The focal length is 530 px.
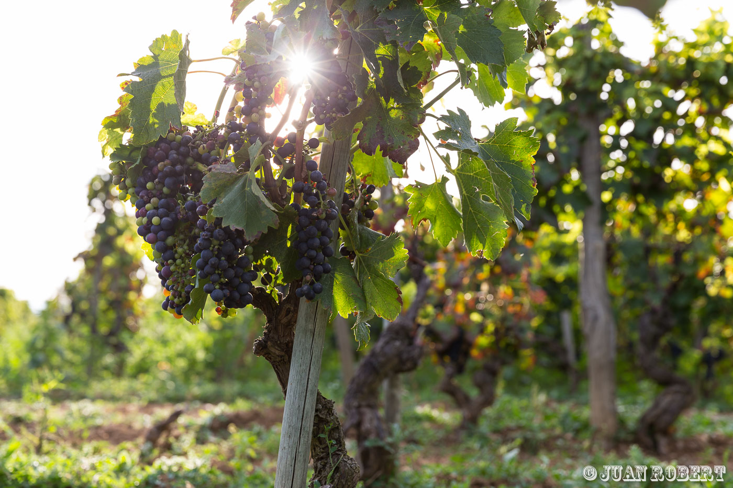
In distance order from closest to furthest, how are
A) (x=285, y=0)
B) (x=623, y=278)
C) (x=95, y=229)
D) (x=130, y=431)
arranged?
(x=285, y=0), (x=130, y=431), (x=623, y=278), (x=95, y=229)

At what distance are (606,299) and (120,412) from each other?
20.7 ft

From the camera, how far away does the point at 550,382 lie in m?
12.1

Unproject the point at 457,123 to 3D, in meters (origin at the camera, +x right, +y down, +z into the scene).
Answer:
(0.25, -0.34, 1.48)

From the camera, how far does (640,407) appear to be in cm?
763

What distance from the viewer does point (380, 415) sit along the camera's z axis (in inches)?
155

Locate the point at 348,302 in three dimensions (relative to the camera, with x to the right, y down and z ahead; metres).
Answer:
(-0.05, 0.17, 1.55)

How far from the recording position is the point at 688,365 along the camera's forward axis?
11.7 m

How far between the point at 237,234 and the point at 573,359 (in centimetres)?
1057

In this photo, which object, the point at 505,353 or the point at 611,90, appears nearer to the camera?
the point at 611,90

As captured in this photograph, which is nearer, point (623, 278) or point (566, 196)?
point (566, 196)

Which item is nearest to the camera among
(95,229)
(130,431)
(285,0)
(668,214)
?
(285,0)

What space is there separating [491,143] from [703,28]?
19.3 ft

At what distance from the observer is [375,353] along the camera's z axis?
401 cm

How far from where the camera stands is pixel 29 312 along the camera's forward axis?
2362 cm

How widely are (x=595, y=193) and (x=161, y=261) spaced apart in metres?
5.86

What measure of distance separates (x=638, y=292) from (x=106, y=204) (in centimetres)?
970

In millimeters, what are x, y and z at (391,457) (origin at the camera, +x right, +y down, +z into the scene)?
(176, 1484, 3701)

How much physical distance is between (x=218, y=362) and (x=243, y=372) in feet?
2.18

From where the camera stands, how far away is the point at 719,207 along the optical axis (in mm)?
7219

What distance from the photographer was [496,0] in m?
1.53

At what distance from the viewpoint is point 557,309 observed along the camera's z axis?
11.0 meters
